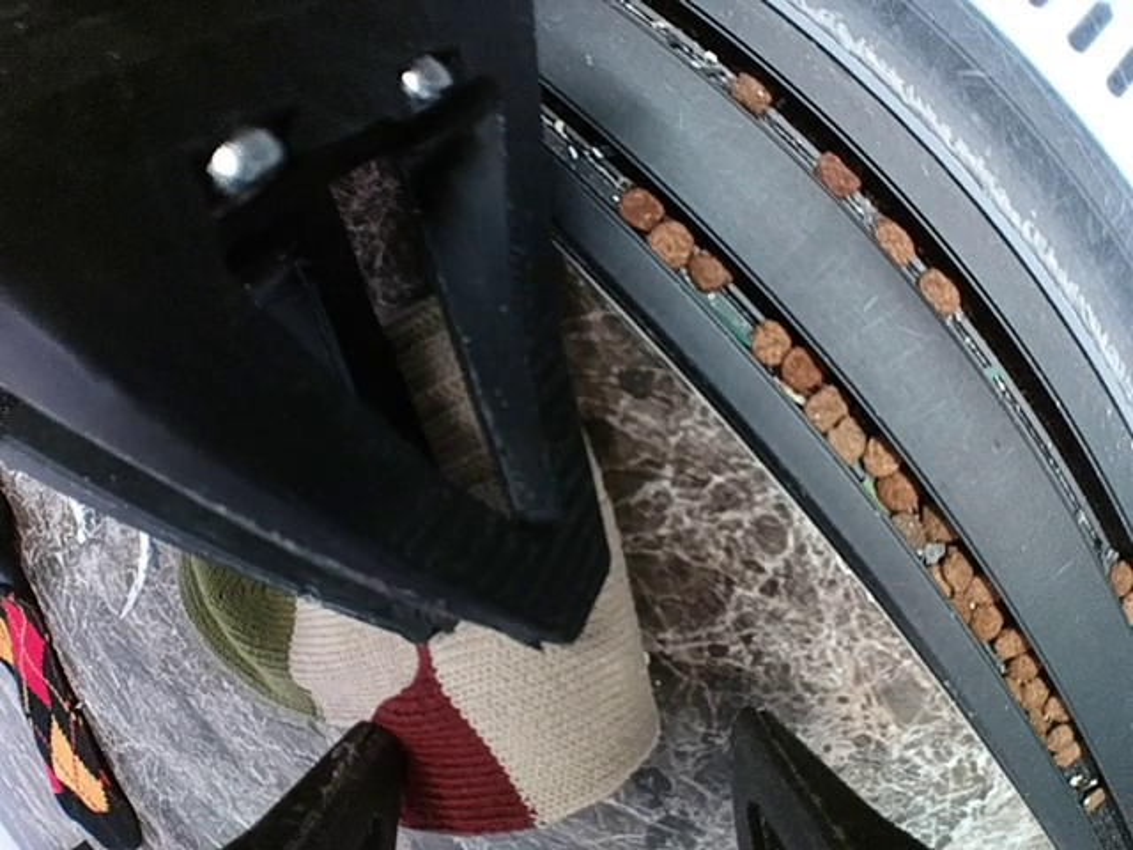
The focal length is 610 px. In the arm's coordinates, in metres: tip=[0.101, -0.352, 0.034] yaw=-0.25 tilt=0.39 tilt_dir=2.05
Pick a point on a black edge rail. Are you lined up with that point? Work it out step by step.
Black edge rail: at (662, 115)
Where the gripper would land: (566, 750)
Offset right in the image ≈ 0.013 m
Offset up in the image ≈ 0.107 m
Image right, in the arm's axes = (cos(yaw), sin(yaw)) = (cos(-0.25), sin(-0.25)) = (0.969, -0.247)
Image up, in the arm's axes = (-sin(yaw), cos(yaw)) = (0.247, 0.969)
Move = offset right × image right + offset up × image up = 0.013 × (0.969, -0.247) + 0.107 × (0.247, 0.969) = (0.039, 0.100) m
New position = tip + move = (0.101, -0.352) + (0.039, 0.100) = (0.140, -0.252) m
Length of the move = √(0.039² + 0.100²) = 0.107 m
Lined up (within 0.02 m)? 0.107 ≥ 0.02, so no
